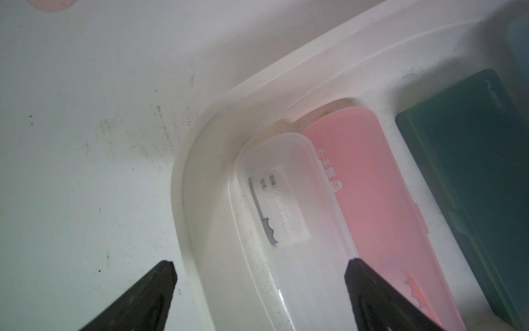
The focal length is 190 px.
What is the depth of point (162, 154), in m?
0.200
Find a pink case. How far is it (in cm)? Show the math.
Position in the image: (383, 216)
Opposite edges: (354, 241), (419, 211)
Apparent size = sqrt((419 - 354)^2 + (241 - 211)^2) = 72 px
Physical size: about 6.3 cm
Distance from the camera = focal length * physical size / apparent size = 190 * 6.3 / 72 = 16.6 cm
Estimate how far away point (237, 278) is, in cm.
19.1
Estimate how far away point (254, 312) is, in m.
0.189
